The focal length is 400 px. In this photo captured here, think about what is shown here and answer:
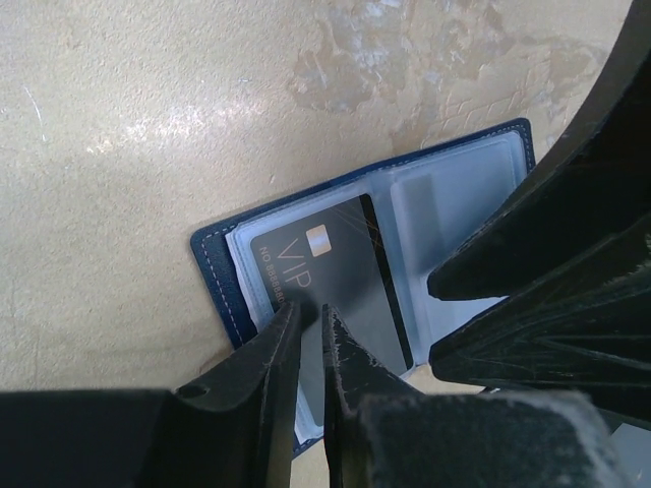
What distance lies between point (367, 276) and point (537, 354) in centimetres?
7.3

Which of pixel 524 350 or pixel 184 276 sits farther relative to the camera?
pixel 184 276

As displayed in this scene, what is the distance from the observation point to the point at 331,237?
0.518ft

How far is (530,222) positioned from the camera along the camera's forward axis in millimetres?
133

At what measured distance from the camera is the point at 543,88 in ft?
0.728

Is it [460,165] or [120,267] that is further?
[460,165]

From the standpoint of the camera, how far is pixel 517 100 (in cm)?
21.2

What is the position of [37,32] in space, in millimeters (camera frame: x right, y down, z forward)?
(-83, -61, 110)

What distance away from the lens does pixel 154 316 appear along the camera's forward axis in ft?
0.444

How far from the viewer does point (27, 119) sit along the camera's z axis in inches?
4.40

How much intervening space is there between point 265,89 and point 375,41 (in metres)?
0.055

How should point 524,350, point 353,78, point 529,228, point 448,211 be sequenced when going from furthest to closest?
1. point 448,211
2. point 353,78
3. point 529,228
4. point 524,350

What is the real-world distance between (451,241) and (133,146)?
13.8cm

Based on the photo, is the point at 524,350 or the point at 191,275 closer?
the point at 524,350

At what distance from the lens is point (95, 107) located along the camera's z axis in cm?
11.9

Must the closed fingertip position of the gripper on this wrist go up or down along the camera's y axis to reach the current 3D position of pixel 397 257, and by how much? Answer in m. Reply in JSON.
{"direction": "up", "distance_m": 0.020}

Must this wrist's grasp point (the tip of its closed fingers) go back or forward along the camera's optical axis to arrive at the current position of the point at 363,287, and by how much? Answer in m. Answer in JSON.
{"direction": "forward", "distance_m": 0.019}

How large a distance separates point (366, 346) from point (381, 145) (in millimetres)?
101

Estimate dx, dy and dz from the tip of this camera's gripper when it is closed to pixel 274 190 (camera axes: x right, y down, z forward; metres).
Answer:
(-0.014, -0.046, 0.003)

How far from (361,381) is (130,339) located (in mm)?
90

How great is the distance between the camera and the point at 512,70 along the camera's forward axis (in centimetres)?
20.7

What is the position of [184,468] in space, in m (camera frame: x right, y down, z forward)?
(-0.019, 0.029, 0.051)

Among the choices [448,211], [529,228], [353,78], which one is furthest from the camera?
[448,211]

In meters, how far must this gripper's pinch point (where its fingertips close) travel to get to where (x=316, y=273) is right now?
0.016

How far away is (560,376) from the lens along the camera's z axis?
0.380ft

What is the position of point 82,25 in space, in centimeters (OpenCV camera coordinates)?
(-7.3, -6.5, 11.5)
